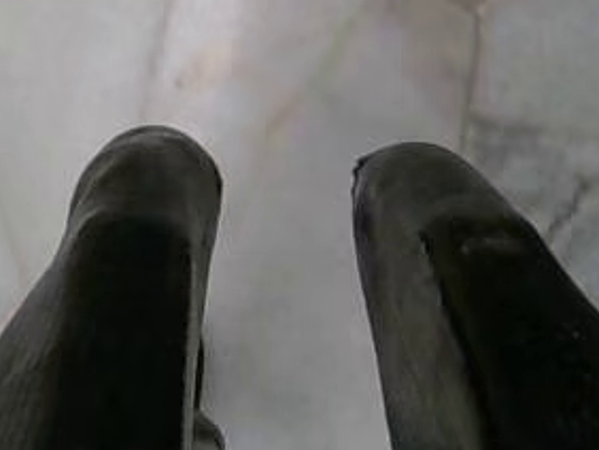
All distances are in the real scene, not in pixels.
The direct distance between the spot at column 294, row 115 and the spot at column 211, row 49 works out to 0.081 m.
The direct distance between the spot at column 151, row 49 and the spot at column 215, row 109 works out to 0.067 m.
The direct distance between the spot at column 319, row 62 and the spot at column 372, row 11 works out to 0.057 m.
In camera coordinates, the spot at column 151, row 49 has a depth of 0.638 m.
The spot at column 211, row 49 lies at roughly 0.643 m from the camera.
